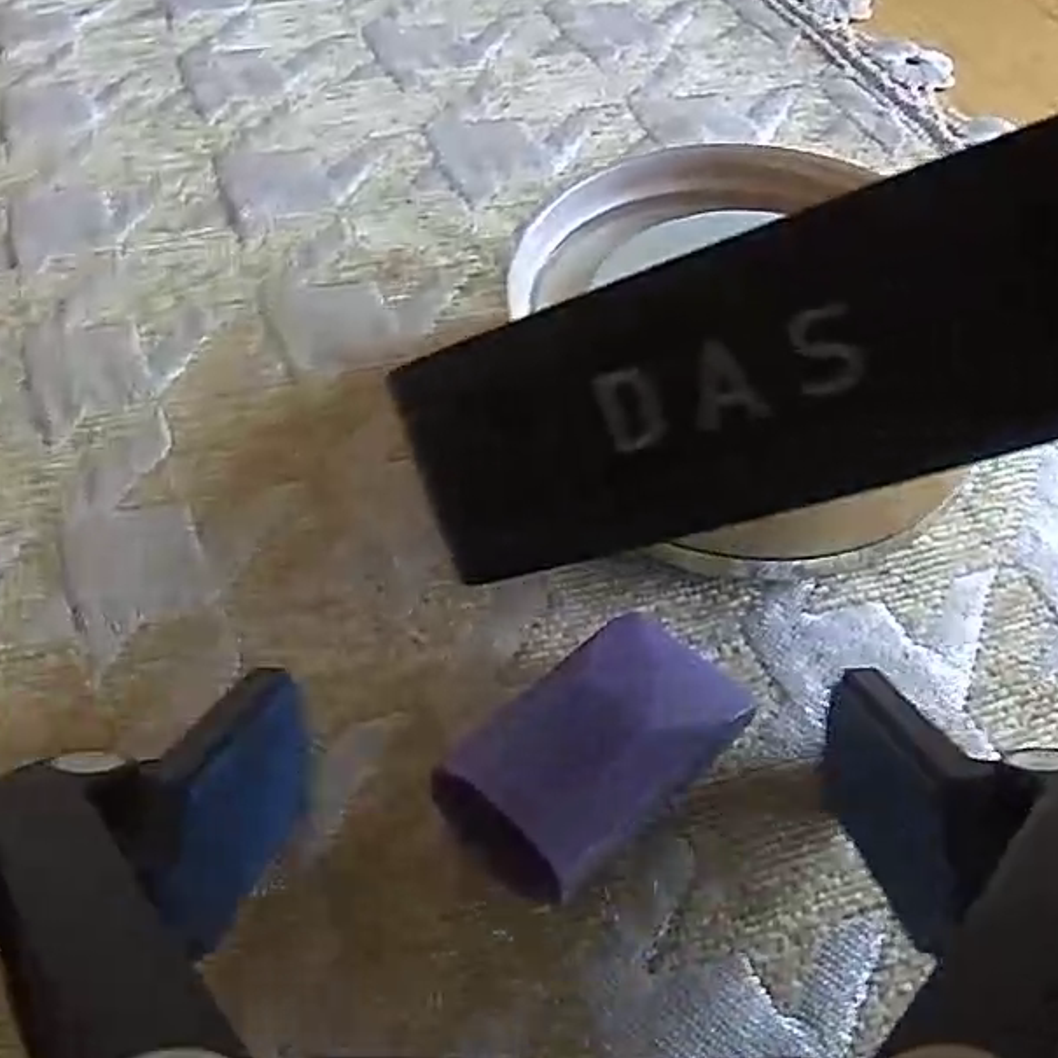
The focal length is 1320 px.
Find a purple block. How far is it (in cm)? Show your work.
Location: (632, 714)
Edges: (478, 853), (697, 652)
Apparent size = sqrt((697 - 478)^2 + (853 - 652)^2) = 297 px
Real size: about 3.6 cm
Distance from the camera = focal length * real size / apparent size = 1320 * 3.6 / 297 = 16.0 cm
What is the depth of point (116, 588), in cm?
18.0
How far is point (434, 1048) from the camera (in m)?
0.134
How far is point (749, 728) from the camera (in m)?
0.165
